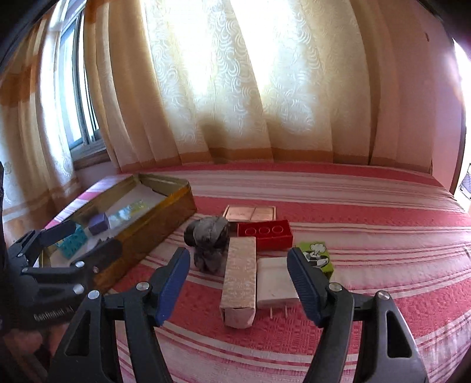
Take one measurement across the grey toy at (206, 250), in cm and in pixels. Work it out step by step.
Physical span ≈ 6.1 cm
Edge pixels: (206, 217), (206, 272)
Span in the image = 272 − 217 = 55 px
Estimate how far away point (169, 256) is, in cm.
21.5
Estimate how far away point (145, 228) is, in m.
0.212
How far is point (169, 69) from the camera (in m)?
0.322
